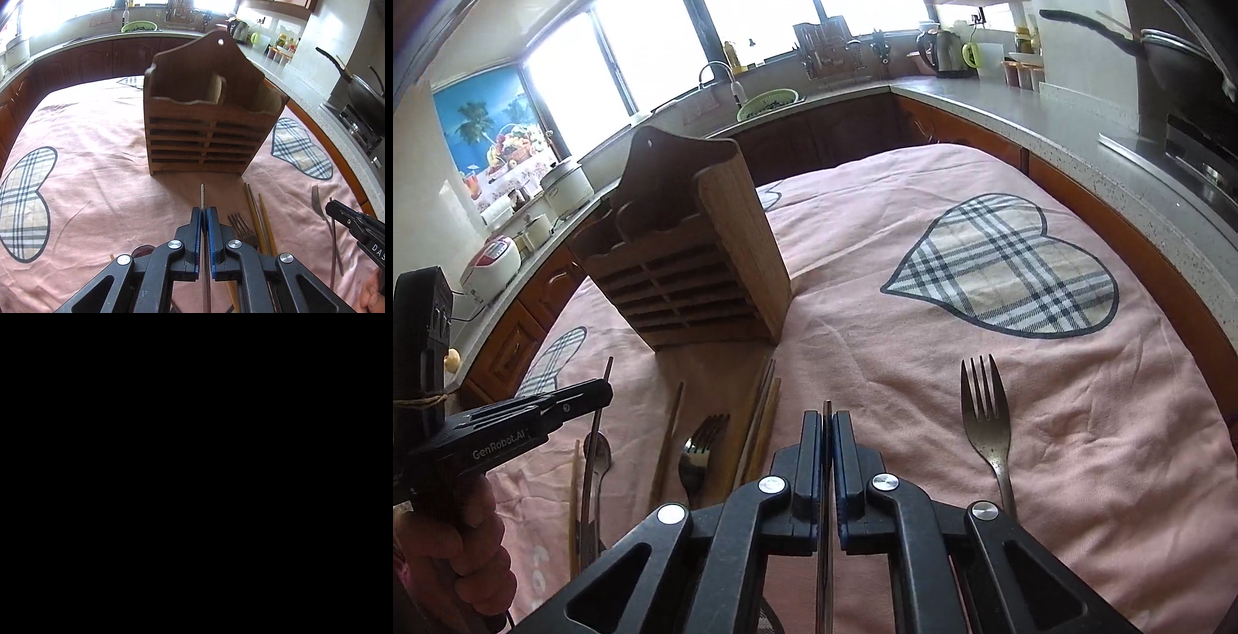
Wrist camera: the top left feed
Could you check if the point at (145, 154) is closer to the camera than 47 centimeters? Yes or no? yes
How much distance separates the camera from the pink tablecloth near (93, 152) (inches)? About 8.4 inches.
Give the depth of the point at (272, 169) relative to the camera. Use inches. Roughly 9.6 inches from the viewpoint.
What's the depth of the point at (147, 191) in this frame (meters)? Somewhere near 0.188 meters.
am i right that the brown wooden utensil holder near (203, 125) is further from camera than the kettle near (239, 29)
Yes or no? no
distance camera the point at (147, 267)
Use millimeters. It's roughly 63 millimeters from the lens.
